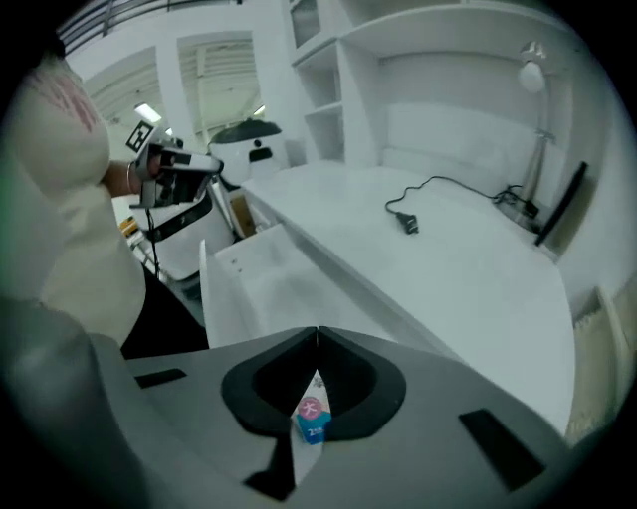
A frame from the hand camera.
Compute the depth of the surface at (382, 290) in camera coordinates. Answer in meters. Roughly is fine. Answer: 0.14 m
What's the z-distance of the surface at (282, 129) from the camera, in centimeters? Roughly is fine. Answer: 113 cm
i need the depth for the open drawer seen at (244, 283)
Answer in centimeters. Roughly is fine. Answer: 33 cm
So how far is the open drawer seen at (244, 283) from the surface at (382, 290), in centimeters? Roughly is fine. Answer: 30 cm
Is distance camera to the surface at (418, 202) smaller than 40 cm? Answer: yep
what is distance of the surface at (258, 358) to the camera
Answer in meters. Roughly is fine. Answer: 0.06 m
